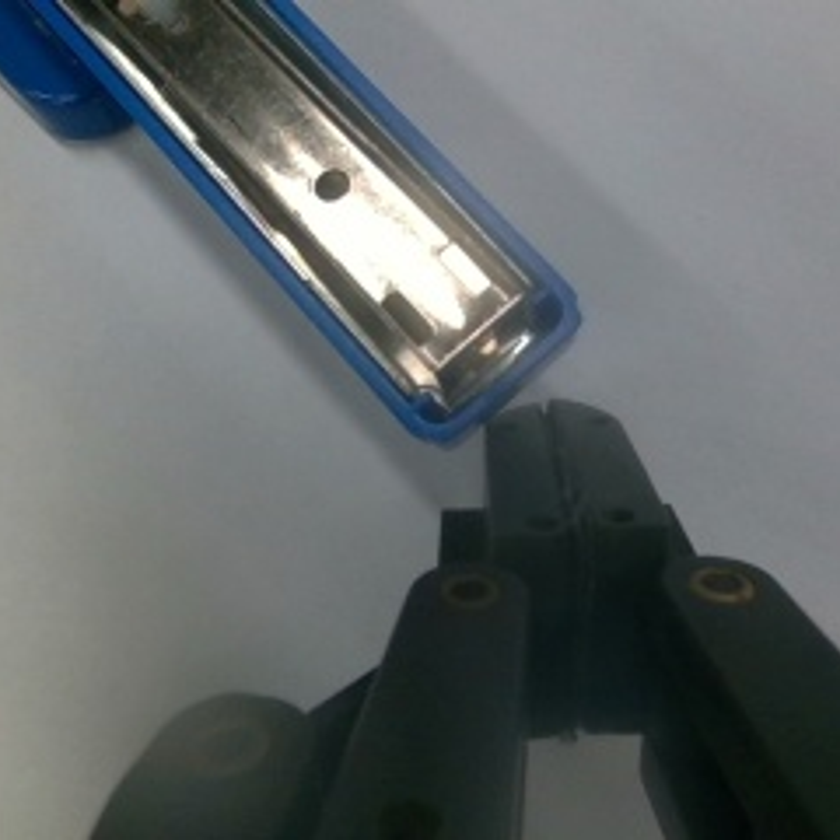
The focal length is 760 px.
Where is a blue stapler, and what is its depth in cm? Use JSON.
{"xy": [435, 299], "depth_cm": 8.5}
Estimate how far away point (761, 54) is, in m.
0.126
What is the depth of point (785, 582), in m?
0.115
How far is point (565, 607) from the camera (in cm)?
7.7
